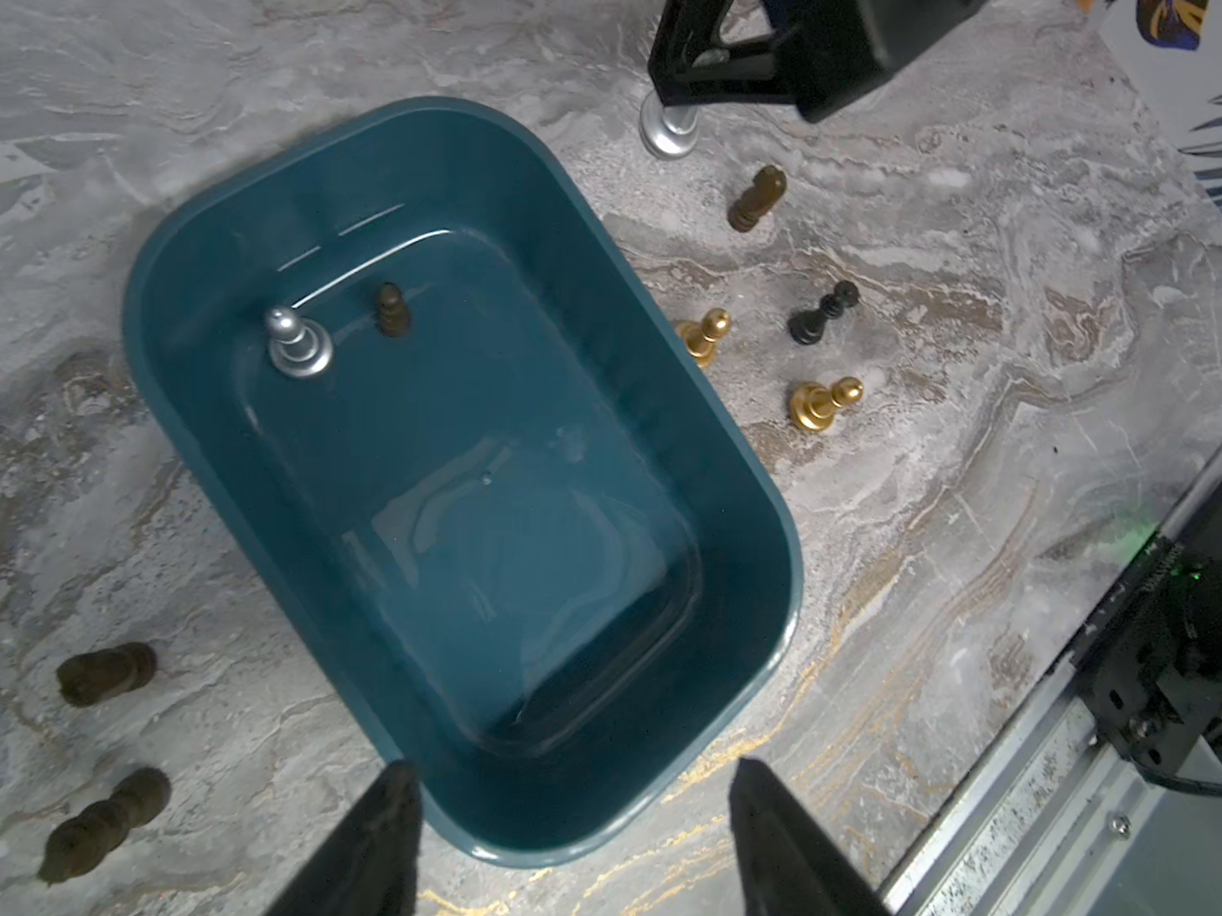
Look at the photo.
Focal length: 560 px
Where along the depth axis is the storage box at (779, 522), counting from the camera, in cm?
21.4 cm, roughly.
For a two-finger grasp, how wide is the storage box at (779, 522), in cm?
The storage box at (779, 522): about 16.0 cm.
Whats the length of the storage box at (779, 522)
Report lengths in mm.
around 240 mm
